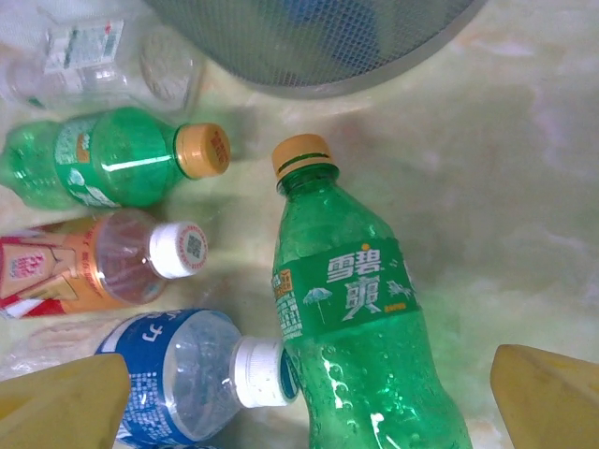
If someone wants the gripper to touch the blue-labelled bottle located at (178, 375), which way, right or left, should they move it in the camera's view?

left

From the camera's view, a person staring at the orange-red bottle located at (84, 272) hears 'look at the blue-labelled bottle located at (178, 375)'. Which way do they turn, right or left?

right

If the green bottle located at (360, 327) tows the orange-red bottle located at (84, 272) behind it, which way is the pair heading in the image, right or left?

right

